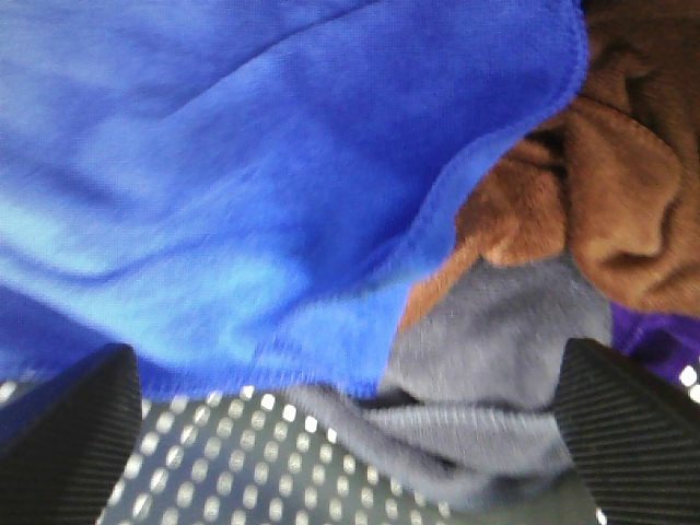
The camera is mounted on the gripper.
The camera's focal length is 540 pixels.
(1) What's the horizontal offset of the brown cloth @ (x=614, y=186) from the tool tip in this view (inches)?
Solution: My estimate is 3.2 inches to the right.
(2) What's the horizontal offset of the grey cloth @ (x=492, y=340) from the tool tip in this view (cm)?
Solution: I'd say 5.1 centimeters to the right.
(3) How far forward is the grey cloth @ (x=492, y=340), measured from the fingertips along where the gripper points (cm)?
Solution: 6.0 centimeters forward.
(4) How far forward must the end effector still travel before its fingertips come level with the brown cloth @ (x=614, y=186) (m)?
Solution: Roughly 0.056 meters.
